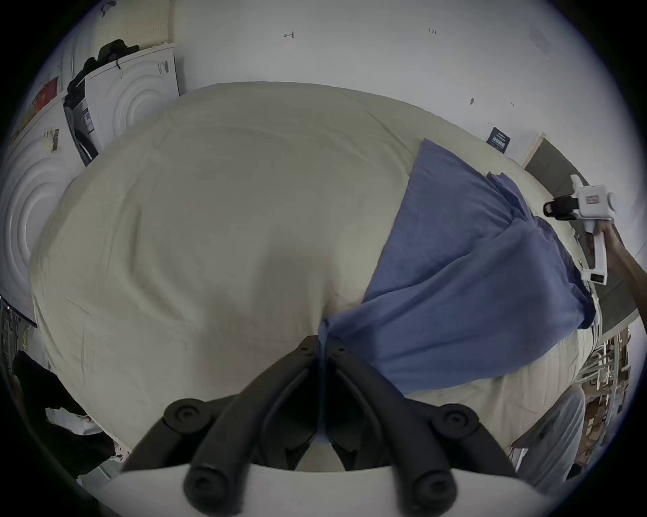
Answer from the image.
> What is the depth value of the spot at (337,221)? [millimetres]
Estimated at 159 millimetres.
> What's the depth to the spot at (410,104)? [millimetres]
Approximately 692 millimetres.
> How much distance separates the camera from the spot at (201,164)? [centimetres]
I'd estimate 18.5 centimetres.
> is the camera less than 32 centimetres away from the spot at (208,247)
yes
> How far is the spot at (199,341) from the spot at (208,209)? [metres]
Around 0.114 metres, point to point.
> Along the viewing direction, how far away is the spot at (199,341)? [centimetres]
Somewhere near 10.0 centimetres.
